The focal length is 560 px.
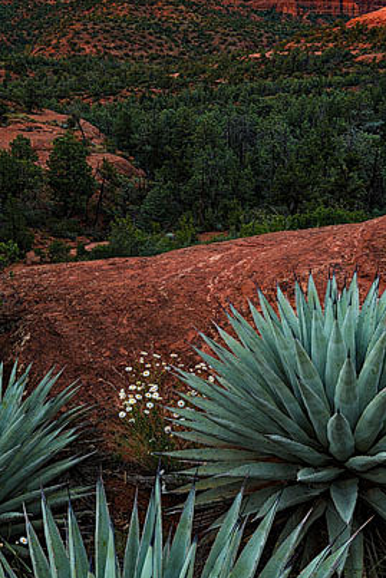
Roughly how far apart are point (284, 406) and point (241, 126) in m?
29.7

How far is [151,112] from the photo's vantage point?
3809 cm

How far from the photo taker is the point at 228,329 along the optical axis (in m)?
5.08

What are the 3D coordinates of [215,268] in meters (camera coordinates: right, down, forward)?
(0.23, -0.23, 6.17)

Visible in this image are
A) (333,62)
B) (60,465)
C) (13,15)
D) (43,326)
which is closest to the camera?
(60,465)

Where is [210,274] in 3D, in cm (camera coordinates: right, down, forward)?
(17, -16, 606)

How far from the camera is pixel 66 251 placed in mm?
15257

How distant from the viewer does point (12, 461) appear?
118 inches

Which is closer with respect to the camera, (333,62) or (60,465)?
(60,465)

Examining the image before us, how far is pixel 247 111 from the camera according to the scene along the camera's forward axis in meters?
34.5

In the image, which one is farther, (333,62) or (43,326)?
(333,62)

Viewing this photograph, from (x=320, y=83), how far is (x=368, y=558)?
4082 centimetres

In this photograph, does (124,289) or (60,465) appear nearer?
(60,465)

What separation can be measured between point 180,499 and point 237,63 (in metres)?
54.0

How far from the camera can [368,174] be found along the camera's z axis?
2123cm

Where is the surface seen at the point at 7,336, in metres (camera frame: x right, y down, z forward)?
(-1.85, 0.46, 5.51)

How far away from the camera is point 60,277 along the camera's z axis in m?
7.04

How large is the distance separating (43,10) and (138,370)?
8530cm

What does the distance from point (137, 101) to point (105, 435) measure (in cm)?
4341

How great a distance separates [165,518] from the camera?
3.07m

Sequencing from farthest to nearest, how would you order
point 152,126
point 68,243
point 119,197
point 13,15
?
point 13,15 → point 152,126 → point 119,197 → point 68,243

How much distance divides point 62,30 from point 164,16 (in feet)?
44.5

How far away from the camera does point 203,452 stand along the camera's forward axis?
119 inches
